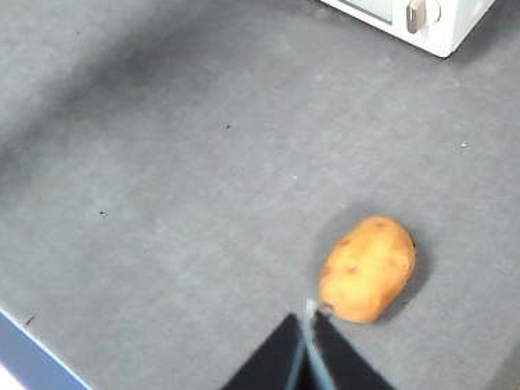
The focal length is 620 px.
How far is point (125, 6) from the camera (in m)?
0.694
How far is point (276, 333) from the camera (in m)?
0.117
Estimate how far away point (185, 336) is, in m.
0.513
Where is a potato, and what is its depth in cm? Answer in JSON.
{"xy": [369, 265], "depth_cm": 47.1}
